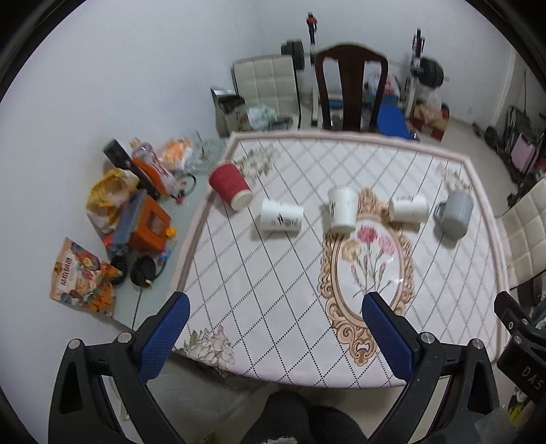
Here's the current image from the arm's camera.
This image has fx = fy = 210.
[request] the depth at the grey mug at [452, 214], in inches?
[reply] 14.0
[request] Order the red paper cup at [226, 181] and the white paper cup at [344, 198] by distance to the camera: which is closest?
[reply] white paper cup
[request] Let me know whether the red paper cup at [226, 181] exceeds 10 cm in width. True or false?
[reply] false
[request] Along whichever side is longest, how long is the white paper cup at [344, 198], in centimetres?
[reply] 10.2
